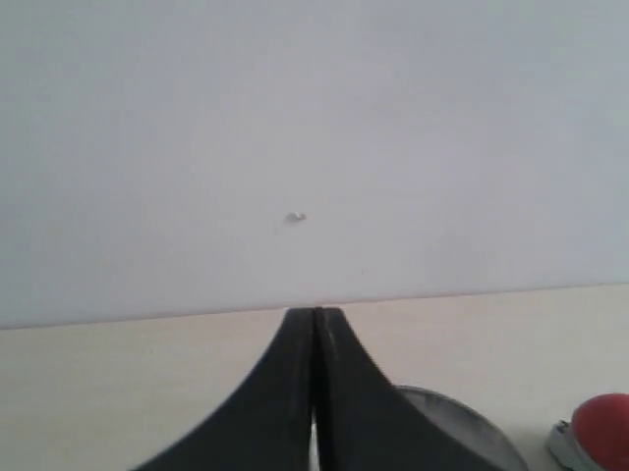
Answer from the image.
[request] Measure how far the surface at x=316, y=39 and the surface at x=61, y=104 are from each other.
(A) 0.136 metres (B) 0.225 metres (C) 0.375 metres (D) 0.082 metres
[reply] B
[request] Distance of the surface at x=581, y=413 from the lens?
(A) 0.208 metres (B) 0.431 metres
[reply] B
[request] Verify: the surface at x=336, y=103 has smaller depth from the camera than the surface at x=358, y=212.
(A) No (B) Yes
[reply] B
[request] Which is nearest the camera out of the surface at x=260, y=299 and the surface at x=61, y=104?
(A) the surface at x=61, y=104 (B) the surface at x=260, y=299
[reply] A
